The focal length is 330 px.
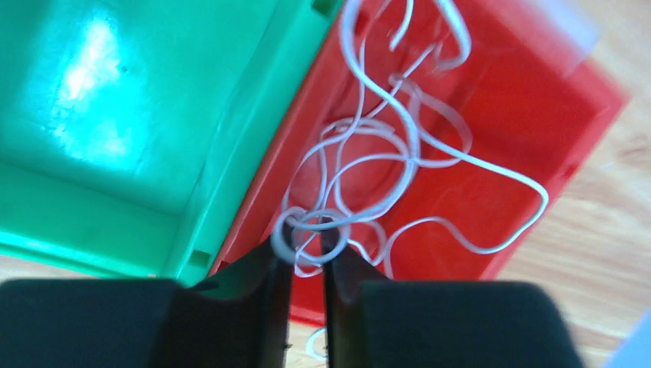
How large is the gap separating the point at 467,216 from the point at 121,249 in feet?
0.538

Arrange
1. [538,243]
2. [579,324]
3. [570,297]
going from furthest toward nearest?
[579,324] → [570,297] → [538,243]

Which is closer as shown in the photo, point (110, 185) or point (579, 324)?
point (110, 185)

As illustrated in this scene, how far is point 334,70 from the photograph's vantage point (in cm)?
10.8

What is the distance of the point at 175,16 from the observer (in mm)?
149

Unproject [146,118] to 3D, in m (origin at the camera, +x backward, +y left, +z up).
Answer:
(-0.162, 0.087, 0.032)

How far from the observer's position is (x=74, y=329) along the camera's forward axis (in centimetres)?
3.1

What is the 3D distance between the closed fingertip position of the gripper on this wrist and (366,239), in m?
0.075

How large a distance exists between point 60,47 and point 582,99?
0.716 ft

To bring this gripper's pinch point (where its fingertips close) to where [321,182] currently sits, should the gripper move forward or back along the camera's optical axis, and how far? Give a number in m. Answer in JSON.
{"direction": "forward", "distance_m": 0.040}

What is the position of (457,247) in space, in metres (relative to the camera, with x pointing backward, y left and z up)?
(-0.167, -0.068, -0.033)

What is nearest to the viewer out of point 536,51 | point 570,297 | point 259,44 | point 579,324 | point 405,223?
point 536,51

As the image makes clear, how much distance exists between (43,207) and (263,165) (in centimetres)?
10.8

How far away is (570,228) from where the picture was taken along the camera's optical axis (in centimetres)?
26.9

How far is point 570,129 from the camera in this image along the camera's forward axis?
137 mm

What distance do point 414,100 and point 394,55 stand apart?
0.090ft

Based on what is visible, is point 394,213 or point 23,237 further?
point 394,213

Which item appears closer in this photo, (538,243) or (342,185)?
(342,185)

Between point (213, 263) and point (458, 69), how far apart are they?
0.158 meters

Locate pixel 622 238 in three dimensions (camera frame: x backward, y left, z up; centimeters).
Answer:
(-29.1, -26.6, -5.0)

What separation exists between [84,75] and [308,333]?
21.1 cm

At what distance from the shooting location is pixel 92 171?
16.5 cm

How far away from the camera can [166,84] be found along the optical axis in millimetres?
159

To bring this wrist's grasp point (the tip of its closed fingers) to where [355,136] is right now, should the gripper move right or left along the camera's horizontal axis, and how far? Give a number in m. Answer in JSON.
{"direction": "right", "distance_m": 0.024}

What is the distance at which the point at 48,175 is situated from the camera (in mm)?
161

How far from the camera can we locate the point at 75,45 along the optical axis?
0.145 meters

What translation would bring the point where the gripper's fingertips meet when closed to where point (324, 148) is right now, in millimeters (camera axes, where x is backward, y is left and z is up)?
(-33, -7, 38)
